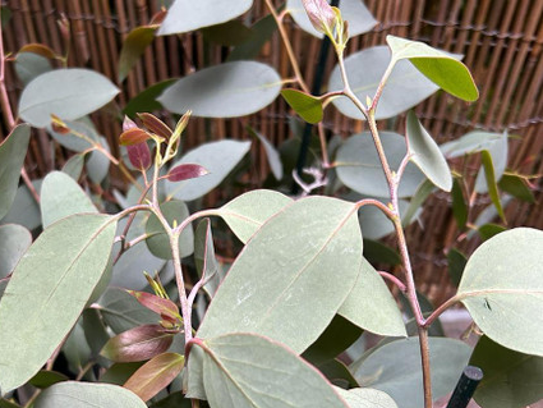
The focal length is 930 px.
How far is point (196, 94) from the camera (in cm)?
50.9
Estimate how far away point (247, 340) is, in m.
0.320
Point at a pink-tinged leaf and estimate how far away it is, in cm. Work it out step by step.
Location: (138, 343)
Endpoints: (101, 353), (174, 334)
Span in the image = √((174 - 101)² + (353 - 334)²) = 75 px
Actual span ≈ 3.1 cm
Distance from the camera = focal length · actual span / span in the image = 930 · 3.1 / 75 = 38.4 cm
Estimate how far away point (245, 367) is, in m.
0.323
